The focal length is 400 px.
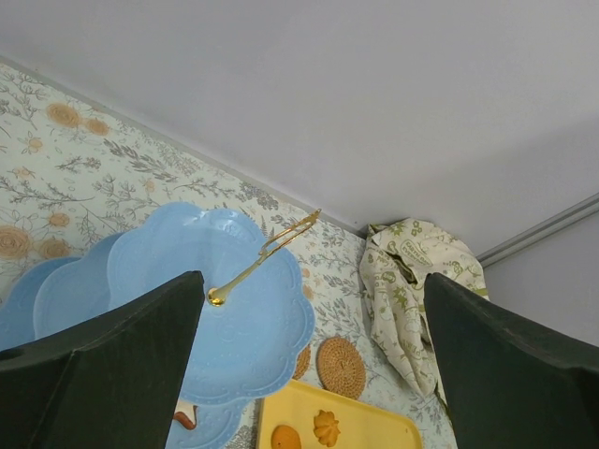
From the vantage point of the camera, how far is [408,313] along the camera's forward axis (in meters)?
0.698

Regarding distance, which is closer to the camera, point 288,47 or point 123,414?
point 123,414

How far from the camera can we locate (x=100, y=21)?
51.3 centimetres

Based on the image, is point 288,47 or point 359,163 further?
point 359,163

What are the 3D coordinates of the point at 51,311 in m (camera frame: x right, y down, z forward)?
(-0.183, 0.065, 0.304)

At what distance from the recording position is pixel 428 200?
0.817 metres

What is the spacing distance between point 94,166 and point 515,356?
560 mm

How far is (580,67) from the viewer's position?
582 millimetres

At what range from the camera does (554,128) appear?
2.213 feet

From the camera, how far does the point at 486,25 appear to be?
0.526 meters

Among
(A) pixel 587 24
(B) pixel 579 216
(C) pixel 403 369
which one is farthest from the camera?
(B) pixel 579 216

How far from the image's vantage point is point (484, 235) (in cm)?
92.6

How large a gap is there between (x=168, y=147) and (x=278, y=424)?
430mm

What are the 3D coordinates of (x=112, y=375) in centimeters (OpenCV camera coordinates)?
(-3.9, 3.2, 8.6)

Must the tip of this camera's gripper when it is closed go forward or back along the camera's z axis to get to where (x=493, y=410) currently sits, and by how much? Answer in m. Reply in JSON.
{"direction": "back", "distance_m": 0.061}

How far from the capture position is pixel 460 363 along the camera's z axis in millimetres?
108

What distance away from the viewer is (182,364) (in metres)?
0.130

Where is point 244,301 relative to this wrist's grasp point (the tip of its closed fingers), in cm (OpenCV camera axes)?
(-4.7, 3.9, 16.0)

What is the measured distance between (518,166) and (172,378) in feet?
2.595

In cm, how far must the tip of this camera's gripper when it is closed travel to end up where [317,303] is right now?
52.7

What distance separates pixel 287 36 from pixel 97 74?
269mm

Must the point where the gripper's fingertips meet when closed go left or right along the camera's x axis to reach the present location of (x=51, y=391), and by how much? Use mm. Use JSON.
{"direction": "left", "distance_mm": 46}

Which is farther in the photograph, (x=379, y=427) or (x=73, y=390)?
(x=379, y=427)

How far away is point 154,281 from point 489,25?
1.735 ft

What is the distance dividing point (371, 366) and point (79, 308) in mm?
483

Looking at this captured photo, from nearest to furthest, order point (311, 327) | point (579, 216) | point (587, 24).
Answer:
1. point (311, 327)
2. point (587, 24)
3. point (579, 216)

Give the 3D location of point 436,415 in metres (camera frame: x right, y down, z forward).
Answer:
(0.248, 0.346, 0.707)
